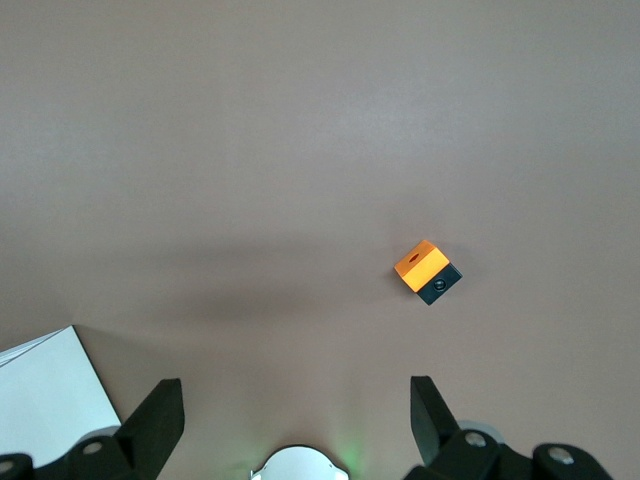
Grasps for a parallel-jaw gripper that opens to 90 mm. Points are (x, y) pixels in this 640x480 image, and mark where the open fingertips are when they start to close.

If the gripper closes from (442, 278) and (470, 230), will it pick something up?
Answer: No

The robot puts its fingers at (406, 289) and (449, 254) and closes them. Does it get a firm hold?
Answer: Yes

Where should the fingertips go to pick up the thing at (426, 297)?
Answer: [[407, 290], [448, 253]]

